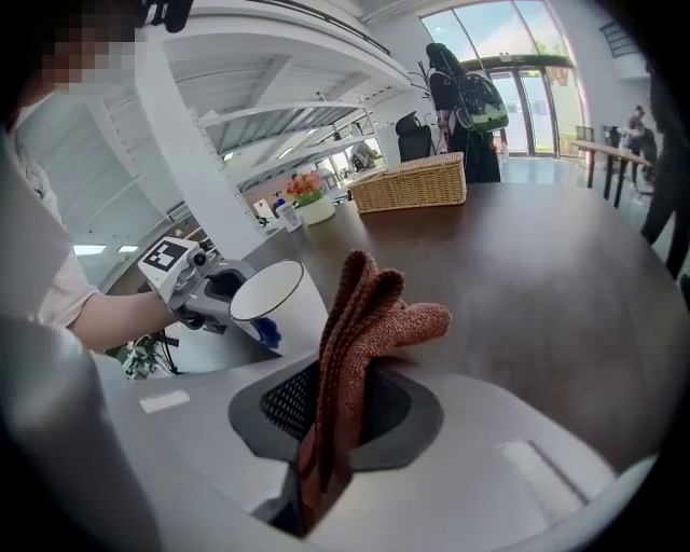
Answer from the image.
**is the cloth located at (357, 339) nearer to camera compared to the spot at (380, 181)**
yes

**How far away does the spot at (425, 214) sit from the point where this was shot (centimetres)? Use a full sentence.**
Along the camera's viewing axis, the spot at (425, 214) is 33.6 centimetres out.

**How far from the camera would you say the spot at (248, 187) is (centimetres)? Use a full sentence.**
The spot at (248, 187) lies at roughly 123.8 centimetres from the camera.

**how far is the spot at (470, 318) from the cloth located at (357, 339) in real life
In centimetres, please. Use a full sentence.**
The vector from the cloth located at (357, 339) to the spot at (470, 318) has a length of 13.2 centimetres.

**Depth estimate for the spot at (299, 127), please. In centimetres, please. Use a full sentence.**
From the lens, the spot at (299, 127) is about 157.2 centimetres away.

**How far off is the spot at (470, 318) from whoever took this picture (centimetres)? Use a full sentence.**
Seen from the camera, the spot at (470, 318) lies at a depth of 13.4 centimetres.

